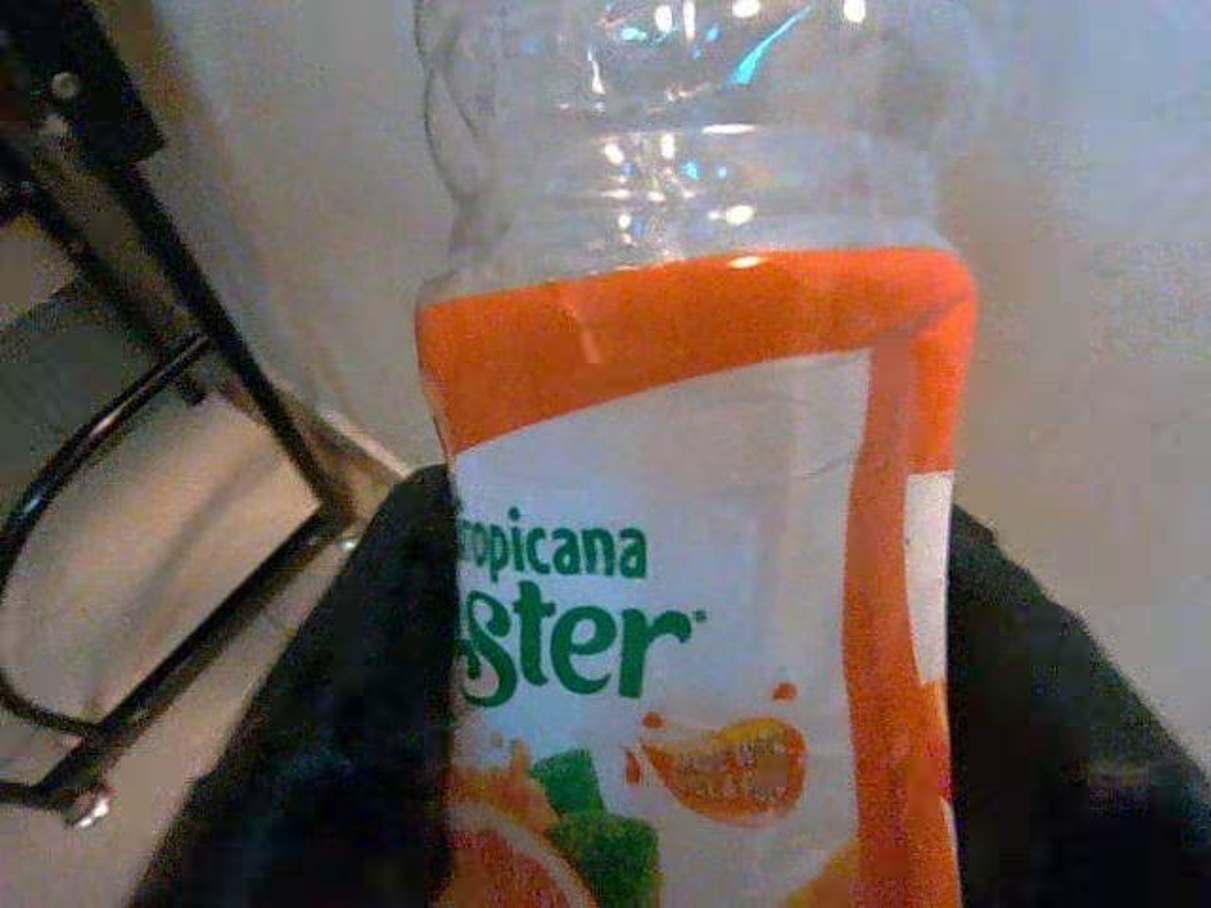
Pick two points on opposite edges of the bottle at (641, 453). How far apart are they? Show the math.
Actual size ≈ 4.4 cm
Endpoints: (447, 453), (952, 453)
Size in pixels = 952 − 447 = 505 px
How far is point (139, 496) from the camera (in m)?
0.780
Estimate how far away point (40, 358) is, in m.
0.828
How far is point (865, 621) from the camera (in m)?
0.064
